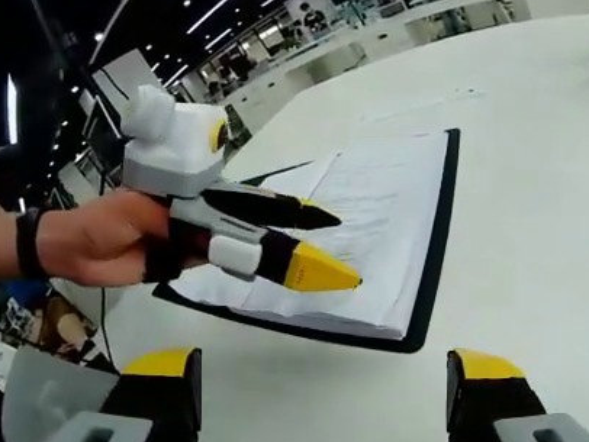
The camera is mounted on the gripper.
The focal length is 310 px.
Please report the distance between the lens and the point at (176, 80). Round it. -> about 506 centimetres
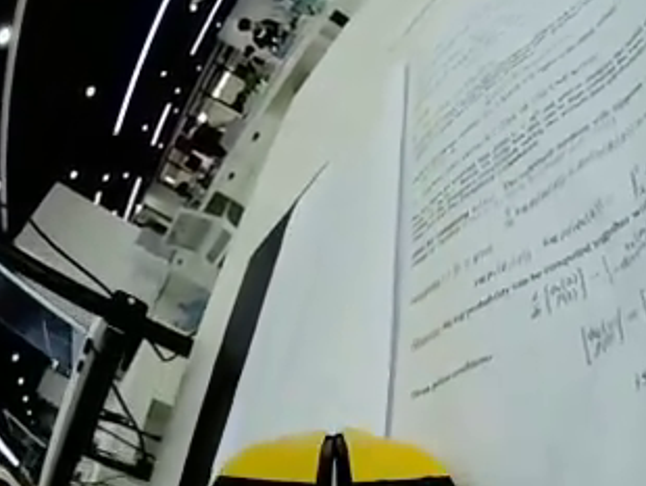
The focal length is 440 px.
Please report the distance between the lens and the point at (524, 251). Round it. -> about 11 centimetres
